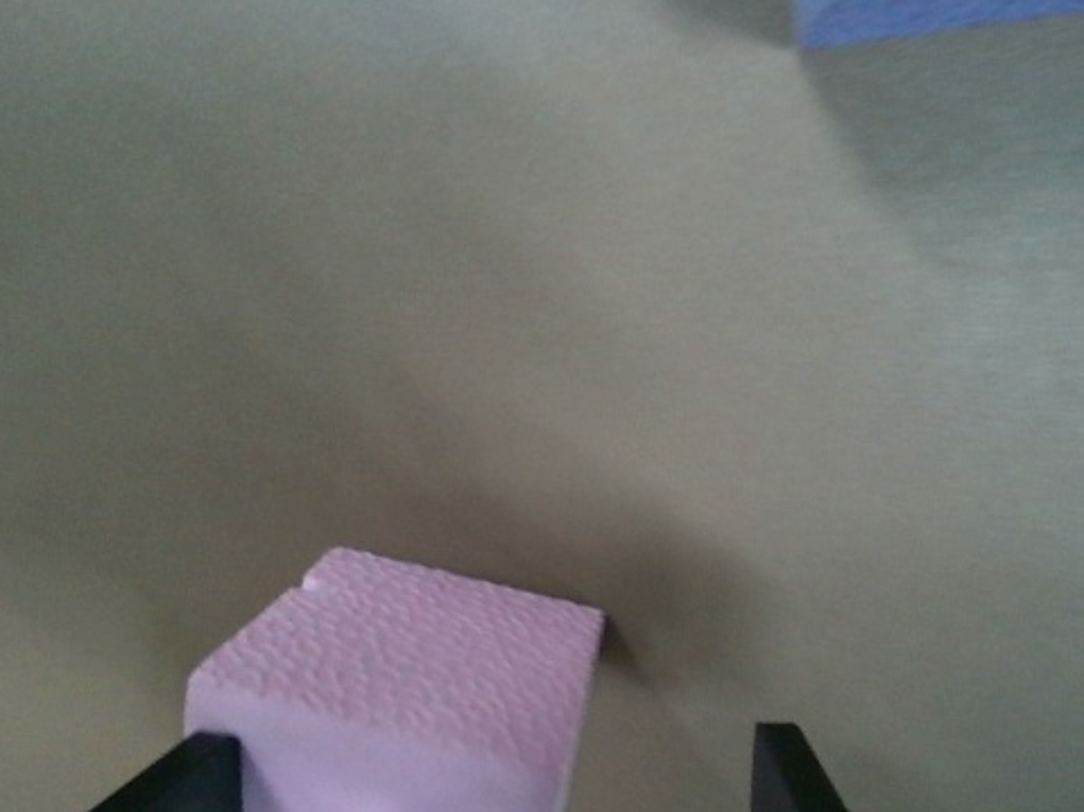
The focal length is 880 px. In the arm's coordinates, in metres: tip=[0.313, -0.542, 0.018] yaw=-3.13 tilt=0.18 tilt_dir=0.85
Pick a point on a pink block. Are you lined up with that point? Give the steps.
Pink block: at (417, 776)
Spot straight below the gripper: (497, 766)
Error right in the picture ≈ -0.006 m
Error up in the picture ≈ 0.018 m
Picture right, in the arm's axes = (cos(yaw), sin(yaw)) = (cos(-3.13), sin(-3.13)) = (-1.000, -0.012)
Picture up, in the arm's axes = (-sin(yaw), cos(yaw)) = (0.012, -1.000)
Move = error right * picture right + error up * picture up = -0.006 * (-1.000, -0.012) + 0.018 * (0.012, -1.000) = (0.006, -0.018) m
New position = tip + move = (0.313, -0.542) + (0.006, -0.018) = (0.319, -0.560) m
Distance to move = sqrt(0.006^2 + (-0.018)^2) = 0.019 m
Lined up (within 0.02 m)? 0.019 < 0.02, so yes
